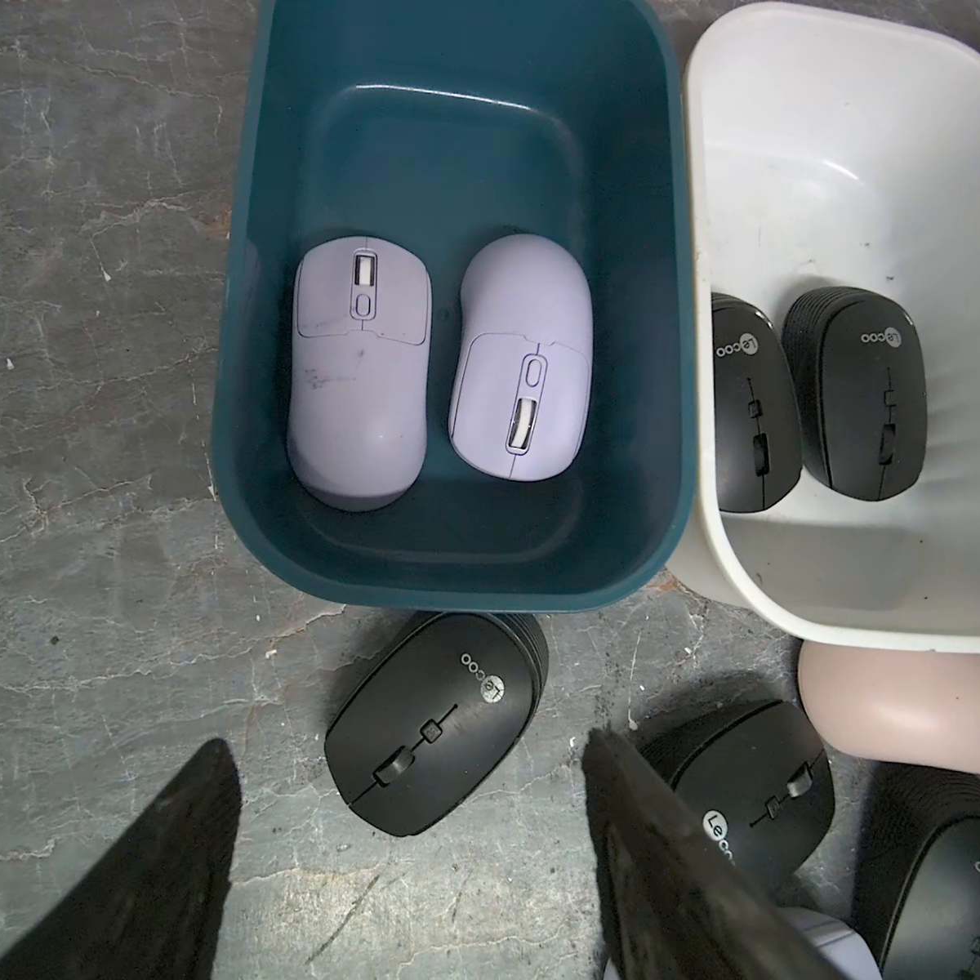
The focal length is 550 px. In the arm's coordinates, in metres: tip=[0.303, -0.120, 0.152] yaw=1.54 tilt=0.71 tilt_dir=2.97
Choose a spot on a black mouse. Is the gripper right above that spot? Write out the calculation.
Black mouse: pixel (434, 719)
Spot straight below the gripper: (376, 685)
Error right in the image ≈ 0.021 m
Error up in the image ≈ -0.011 m
Image right, in the arm's axes = (cos(yaw), sin(yaw)) = (cos(1.54), sin(1.54)) = (0.031, 1.000)
Image up, in the arm's axes = (-sin(yaw), cos(yaw)) = (-1.000, 0.031)
Move = error right · image right + error up · image up = 0.021 · (0.031, 1.000) + (-0.011) · (-1.000, 0.031) = (0.012, 0.021) m
New position = tip + move = (0.303, -0.120) + (0.012, 0.021) = (0.315, -0.099) m
Distance to move = √(0.012² + 0.021²) = 0.024 m
Lined up (within 0.02 m)? 0.024 ≥ 0.02, so no
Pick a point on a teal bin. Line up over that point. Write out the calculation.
Teal bin: pixel (450, 124)
Spot straight below the gripper: (376, 685)
Error right in the image ≈ 0.033 m
Error up in the image ≈ 0.246 m
Image right, in the arm's axes = (cos(yaw), sin(yaw)) = (cos(1.54), sin(1.54)) = (0.031, 1.000)
Image up, in the arm's axes = (-sin(yaw), cos(yaw)) = (-1.000, 0.031)
Move = error right · image right + error up · image up = 0.033 · (0.031, 1.000) + 0.246 · (-1.000, 0.031) = (-0.245, 0.041) m
New position = tip + move = (0.303, -0.120) + (-0.245, 0.041) = (0.058, -0.079) m
Distance to move = √((-0.245)² + 0.041²) = 0.248 m
Already lined up (within 0.02 m)? 0.248 ≥ 0.02, so no
